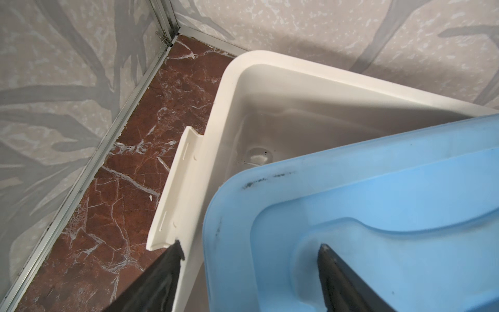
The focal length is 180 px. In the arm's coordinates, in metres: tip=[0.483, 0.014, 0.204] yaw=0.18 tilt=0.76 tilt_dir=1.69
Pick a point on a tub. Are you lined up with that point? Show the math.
Tub: at (224, 108)
Where the gripper would land if it went straight down: (238, 227)
Error right in the image ~ -0.017 m
Error up in the image ~ 0.096 m
Image right, in the arm's axes = (cos(yaw), sin(yaw)) = (cos(0.18), sin(0.18)) = (0.984, 0.179)
Image up, in the arm's axes = (-sin(yaw), cos(yaw)) = (-0.179, 0.984)
Move = error right * image right + error up * image up = -0.017 * (0.984, 0.179) + 0.096 * (-0.179, 0.984) = (-0.034, 0.091) m
Target = tip + move = (0.483, 0.014) + (-0.034, 0.091) = (0.449, 0.105) m
Distance to move = sqrt((-0.034)**2 + 0.091**2) = 0.097 m
Lined up (within 0.02 m)? 0.097 >= 0.02, so no
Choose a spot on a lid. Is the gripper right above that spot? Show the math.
Lid: at (378, 189)
Where the gripper would land if it went straight down: (238, 227)
Error right in the image ~ 0.078 m
Error up in the image ~ 0.034 m
Image right, in the arm's axes = (cos(yaw), sin(yaw)) = (cos(0.18), sin(0.18)) = (0.984, 0.179)
Image up, in the arm's axes = (-sin(yaw), cos(yaw)) = (-0.179, 0.984)
Move = error right * image right + error up * image up = 0.078 * (0.984, 0.179) + 0.034 * (-0.179, 0.984) = (0.071, 0.047) m
Target = tip + move = (0.483, 0.014) + (0.071, 0.047) = (0.554, 0.061) m
Distance to move = sqrt(0.071**2 + 0.047**2) = 0.085 m
Lined up (within 0.02 m)? 0.085 >= 0.02, so no
